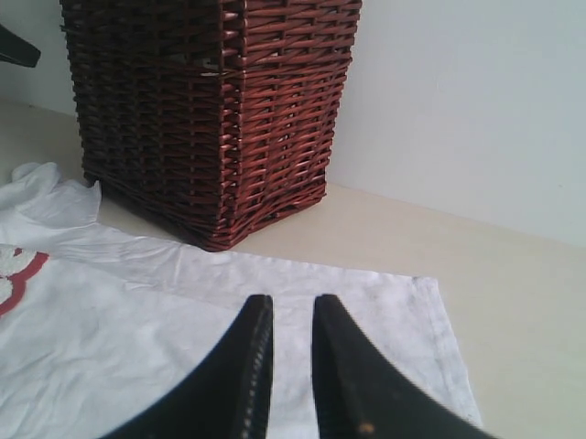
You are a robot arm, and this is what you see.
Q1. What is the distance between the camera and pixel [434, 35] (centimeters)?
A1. 57.1 centimeters

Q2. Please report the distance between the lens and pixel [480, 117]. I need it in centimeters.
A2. 59.5 centimeters

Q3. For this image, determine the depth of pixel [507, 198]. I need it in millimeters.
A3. 630 millimeters

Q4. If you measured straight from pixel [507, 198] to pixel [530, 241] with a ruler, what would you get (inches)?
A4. 2.6 inches

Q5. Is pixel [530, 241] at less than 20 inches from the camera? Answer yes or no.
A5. no

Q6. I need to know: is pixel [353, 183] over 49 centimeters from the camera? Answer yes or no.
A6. yes

